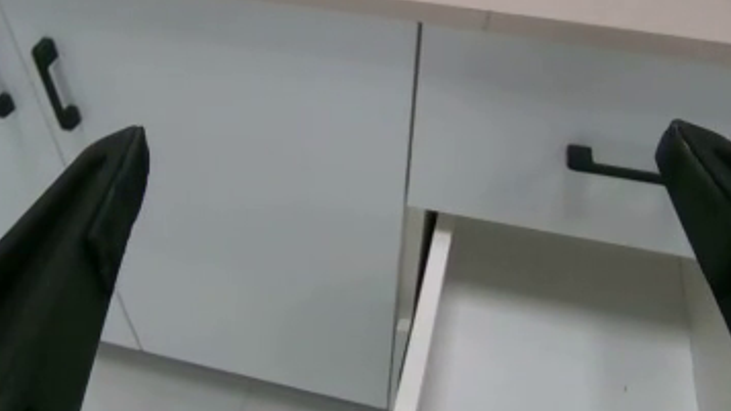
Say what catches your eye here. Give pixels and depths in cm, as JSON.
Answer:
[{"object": "open drawer", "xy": [588, 364], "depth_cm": 75.3}]

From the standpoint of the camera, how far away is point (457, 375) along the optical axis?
74.1 centimetres

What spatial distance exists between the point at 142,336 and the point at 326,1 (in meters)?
0.661

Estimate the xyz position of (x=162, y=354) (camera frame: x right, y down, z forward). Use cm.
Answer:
(-30.6, 22.7, 101.1)

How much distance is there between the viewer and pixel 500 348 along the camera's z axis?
764 millimetres

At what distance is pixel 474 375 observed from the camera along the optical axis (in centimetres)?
74.2

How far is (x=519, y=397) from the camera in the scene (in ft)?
2.381

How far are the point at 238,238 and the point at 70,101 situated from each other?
0.231 m

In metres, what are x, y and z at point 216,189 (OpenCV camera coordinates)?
(-0.161, -0.017, 0.719)

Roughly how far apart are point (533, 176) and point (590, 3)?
0.168m

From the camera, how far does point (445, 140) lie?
602mm

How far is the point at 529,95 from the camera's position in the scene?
550 millimetres

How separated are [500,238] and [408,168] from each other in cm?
27.0

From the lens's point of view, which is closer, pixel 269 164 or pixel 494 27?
pixel 494 27

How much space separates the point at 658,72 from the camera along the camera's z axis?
50.8cm

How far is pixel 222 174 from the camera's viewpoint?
0.701 meters

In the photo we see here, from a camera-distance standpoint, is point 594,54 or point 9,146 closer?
point 594,54

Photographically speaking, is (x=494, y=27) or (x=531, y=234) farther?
(x=531, y=234)
